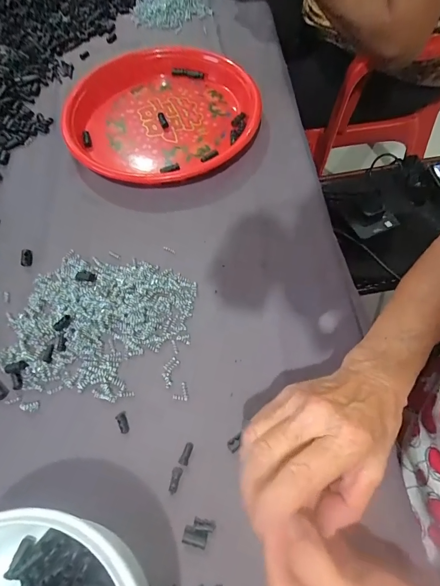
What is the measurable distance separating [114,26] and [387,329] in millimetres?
626

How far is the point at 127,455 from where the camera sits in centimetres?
29.6

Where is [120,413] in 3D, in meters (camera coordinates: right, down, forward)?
(-0.088, 0.107, 0.310)

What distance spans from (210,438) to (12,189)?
0.374 meters

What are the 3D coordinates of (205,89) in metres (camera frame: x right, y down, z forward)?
(-0.020, -0.292, 0.501)

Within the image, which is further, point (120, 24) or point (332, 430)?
point (120, 24)

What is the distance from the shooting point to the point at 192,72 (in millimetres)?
508

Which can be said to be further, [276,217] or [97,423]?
[276,217]

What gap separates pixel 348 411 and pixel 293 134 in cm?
37.2

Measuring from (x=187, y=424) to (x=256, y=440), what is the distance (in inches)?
3.64

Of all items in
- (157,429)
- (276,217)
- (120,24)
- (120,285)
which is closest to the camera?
(157,429)

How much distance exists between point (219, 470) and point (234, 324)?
13.0cm

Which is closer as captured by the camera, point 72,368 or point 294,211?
point 72,368

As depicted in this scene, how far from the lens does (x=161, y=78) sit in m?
0.499

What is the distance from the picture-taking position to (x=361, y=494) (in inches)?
8.80

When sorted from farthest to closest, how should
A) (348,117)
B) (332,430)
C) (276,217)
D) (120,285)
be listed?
(348,117), (276,217), (120,285), (332,430)

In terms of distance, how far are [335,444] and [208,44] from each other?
24.07 inches

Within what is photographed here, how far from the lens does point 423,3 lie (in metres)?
0.470

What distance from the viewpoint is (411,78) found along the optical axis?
0.602 metres

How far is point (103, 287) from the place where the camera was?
0.362m

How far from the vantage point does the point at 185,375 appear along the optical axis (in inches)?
12.65

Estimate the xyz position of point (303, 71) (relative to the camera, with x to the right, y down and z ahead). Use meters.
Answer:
(0.174, -0.460, 0.726)

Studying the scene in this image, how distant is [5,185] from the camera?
1.415 feet
